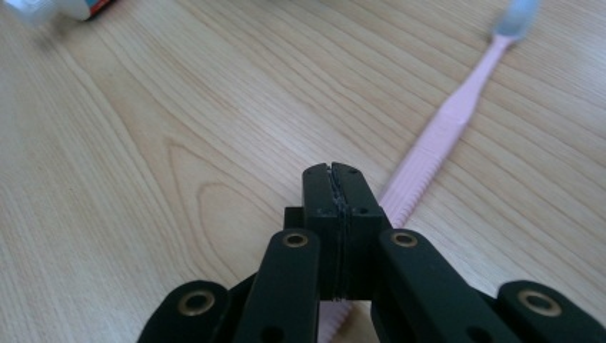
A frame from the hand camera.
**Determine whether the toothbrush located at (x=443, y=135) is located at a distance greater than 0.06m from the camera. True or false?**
True

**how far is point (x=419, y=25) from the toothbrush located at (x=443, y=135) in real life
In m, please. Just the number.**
0.066

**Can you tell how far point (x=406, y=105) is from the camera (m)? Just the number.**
0.134

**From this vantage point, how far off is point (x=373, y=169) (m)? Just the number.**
0.123

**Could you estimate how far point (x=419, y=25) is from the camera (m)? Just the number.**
0.156

